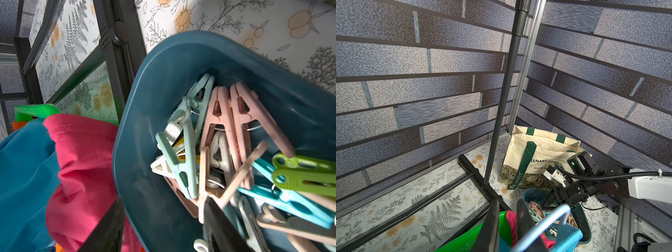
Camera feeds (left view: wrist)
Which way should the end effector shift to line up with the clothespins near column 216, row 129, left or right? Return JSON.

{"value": "right"}

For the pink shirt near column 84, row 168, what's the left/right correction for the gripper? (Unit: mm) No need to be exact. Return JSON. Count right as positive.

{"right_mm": -72}

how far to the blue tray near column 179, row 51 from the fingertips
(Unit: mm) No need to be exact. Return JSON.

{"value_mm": 87}

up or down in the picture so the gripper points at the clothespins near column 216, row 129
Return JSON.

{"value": "up"}

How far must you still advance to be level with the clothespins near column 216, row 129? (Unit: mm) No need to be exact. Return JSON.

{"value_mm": 53}

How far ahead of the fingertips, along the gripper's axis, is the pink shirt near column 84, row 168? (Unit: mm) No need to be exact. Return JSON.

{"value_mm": 48}

